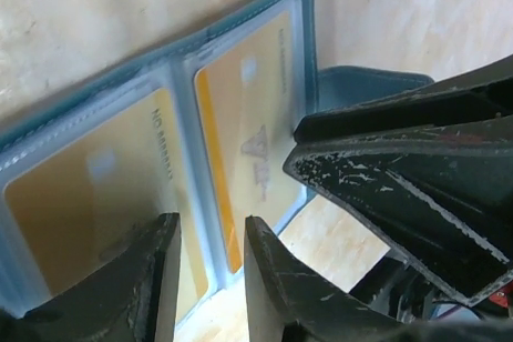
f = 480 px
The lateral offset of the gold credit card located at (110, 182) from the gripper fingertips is 2.6 centimeters to the left.
